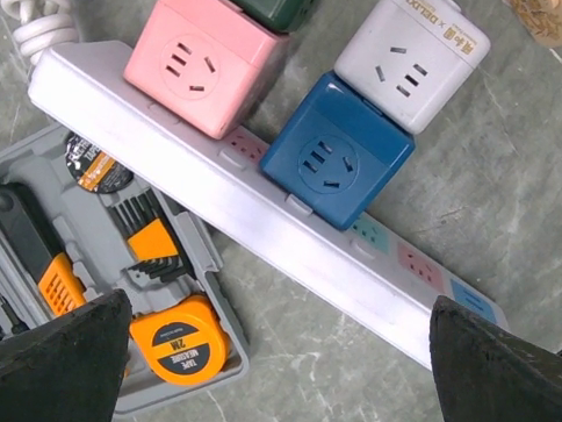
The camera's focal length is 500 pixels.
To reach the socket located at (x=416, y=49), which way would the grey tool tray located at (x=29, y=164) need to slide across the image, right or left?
right
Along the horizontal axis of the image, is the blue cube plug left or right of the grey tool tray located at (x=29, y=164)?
right
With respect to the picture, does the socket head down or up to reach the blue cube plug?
down
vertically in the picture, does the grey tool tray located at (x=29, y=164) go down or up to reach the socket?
up
